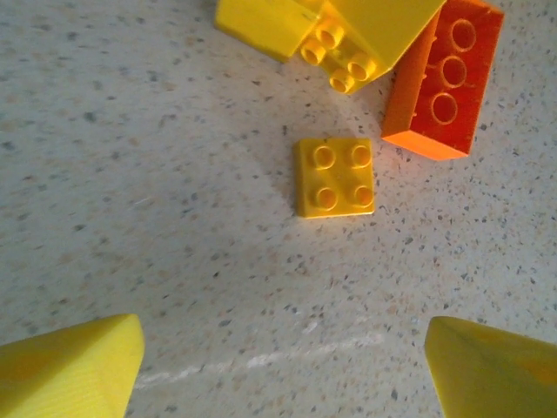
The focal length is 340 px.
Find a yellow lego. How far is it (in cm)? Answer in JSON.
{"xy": [333, 165], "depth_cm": 13.6}
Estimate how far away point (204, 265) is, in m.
0.133
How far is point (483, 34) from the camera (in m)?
0.140
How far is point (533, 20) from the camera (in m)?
0.175
